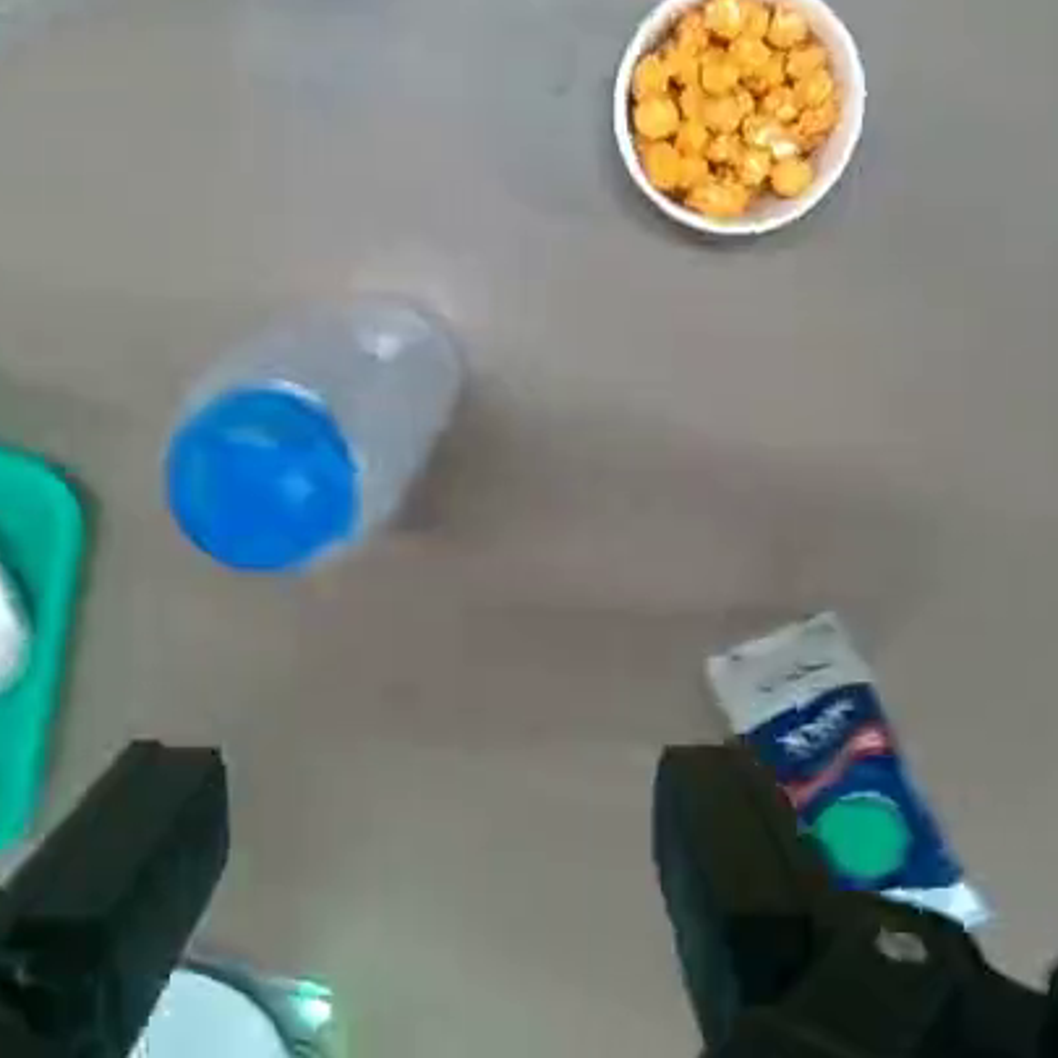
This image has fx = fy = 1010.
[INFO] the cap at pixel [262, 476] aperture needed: 65 millimeters.
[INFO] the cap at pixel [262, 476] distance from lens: 336 millimeters.
